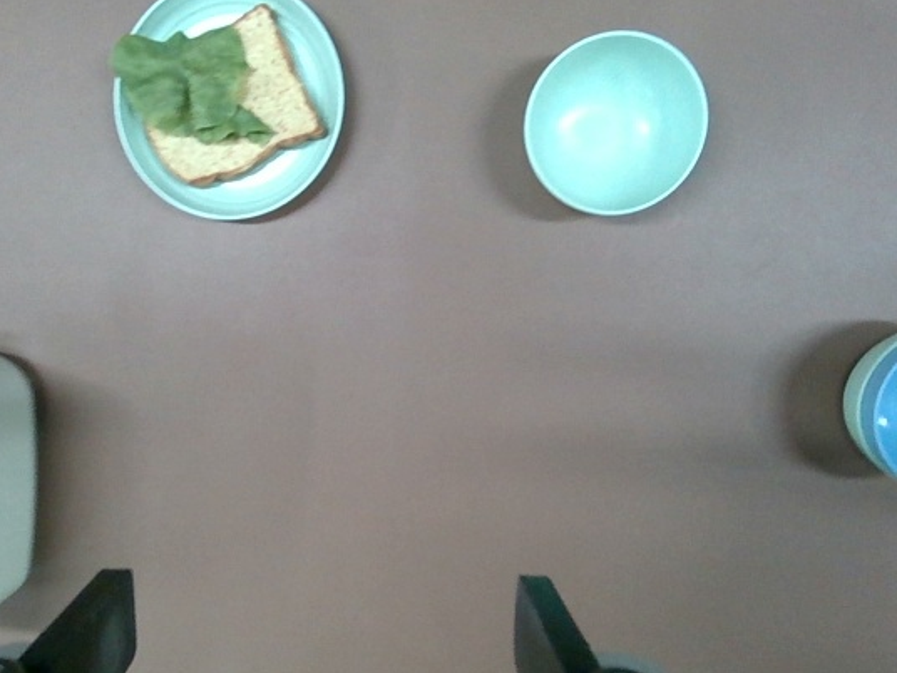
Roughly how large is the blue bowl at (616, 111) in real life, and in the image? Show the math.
Actual span ≈ 13.6 cm
Edge pixels: (553, 60), (679, 185)
Span in the image = √((679 - 553)² + (185 - 60)²) = 177 px
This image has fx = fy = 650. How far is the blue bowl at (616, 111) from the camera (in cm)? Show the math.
Depth = focal length · actual span / span in the image = 650 · 13.6 / 177 = 49.9 cm
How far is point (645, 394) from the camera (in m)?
0.570
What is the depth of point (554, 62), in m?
0.493
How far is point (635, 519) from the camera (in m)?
0.586
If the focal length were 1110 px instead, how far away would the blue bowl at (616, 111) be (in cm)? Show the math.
Depth = focal length · actual span / span in the image = 1110 · 13.6 / 177 = 85.3 cm
